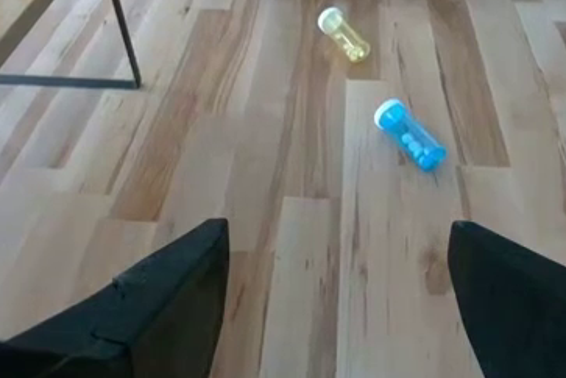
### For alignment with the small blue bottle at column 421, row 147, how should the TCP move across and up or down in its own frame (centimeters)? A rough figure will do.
Move the gripper 8 cm to the right and 7 cm down.

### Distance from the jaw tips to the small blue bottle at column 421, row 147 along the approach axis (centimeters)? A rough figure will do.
Approximately 28 cm.

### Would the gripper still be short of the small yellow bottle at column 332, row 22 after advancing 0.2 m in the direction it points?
yes

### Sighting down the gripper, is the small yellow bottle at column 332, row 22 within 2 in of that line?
yes

